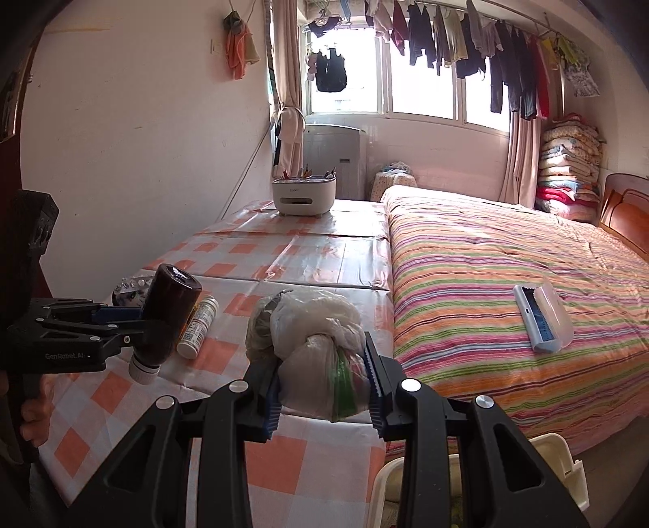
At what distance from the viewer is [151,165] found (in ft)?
2.113

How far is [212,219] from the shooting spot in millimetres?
1051

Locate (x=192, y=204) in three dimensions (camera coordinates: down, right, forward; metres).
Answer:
(-0.298, -0.545, 0.901)

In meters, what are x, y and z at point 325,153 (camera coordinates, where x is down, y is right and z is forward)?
(-1.054, 0.012, 1.960)

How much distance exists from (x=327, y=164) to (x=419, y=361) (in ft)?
6.598

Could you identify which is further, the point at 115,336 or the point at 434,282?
the point at 434,282

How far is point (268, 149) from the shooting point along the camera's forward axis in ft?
4.895

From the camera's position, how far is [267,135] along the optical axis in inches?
56.06

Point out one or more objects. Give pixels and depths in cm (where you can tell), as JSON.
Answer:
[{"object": "knotted trash bag", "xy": [321, 357], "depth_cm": 8.7}, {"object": "bin", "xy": [561, 459]}]

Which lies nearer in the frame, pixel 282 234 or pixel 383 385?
pixel 383 385

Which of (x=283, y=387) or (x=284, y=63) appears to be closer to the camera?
(x=283, y=387)

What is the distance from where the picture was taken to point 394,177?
6.850ft

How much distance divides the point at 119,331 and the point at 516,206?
173.4cm

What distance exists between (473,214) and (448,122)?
6.336 ft

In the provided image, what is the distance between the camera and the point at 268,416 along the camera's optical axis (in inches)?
2.67

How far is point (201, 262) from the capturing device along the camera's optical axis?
52.3 centimetres

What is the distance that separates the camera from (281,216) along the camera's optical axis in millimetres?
815

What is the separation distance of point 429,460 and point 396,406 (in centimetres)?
2.6
